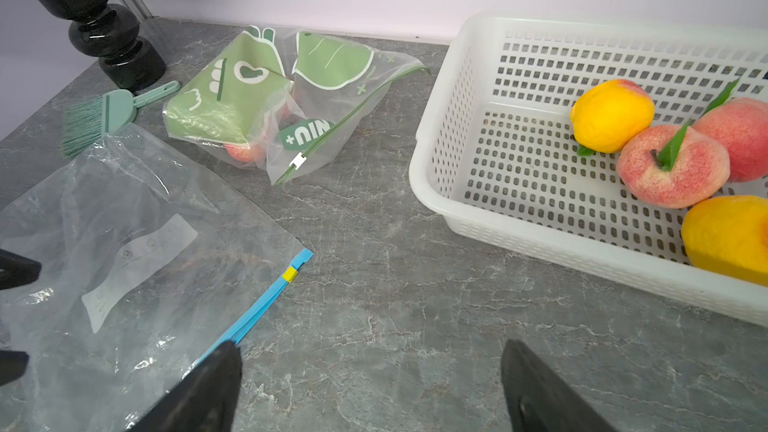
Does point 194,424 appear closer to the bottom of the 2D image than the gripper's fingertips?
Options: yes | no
yes
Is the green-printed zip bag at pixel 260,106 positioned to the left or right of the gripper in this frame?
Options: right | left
left
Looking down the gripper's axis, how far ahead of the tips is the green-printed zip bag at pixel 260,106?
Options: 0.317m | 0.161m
0.317m
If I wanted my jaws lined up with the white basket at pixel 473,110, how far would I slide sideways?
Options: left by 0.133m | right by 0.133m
right by 0.133m
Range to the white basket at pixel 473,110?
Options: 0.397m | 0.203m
0.397m
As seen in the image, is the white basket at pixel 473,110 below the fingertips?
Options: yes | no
no
